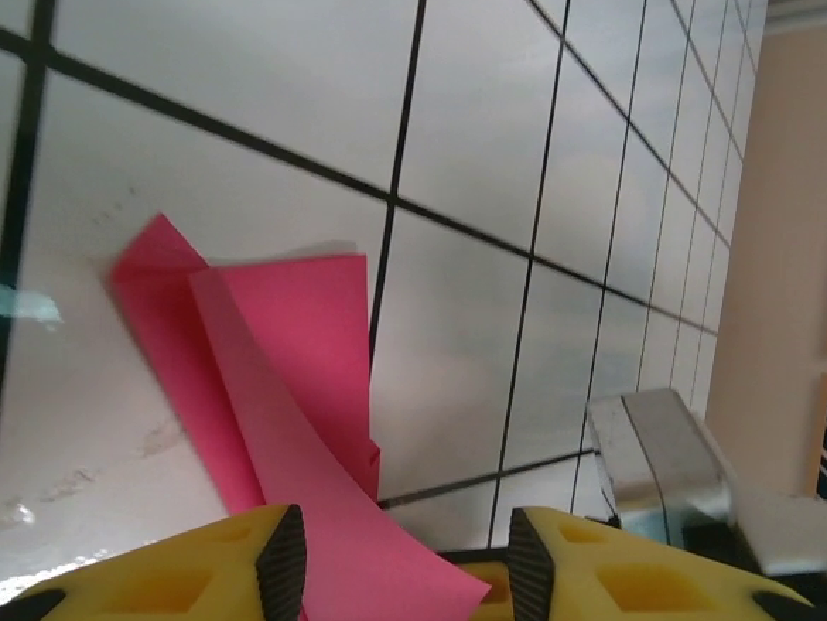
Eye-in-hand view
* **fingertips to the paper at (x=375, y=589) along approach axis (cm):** 3.2
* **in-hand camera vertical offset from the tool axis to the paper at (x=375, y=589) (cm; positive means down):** 5.5
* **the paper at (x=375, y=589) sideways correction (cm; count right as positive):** -0.8
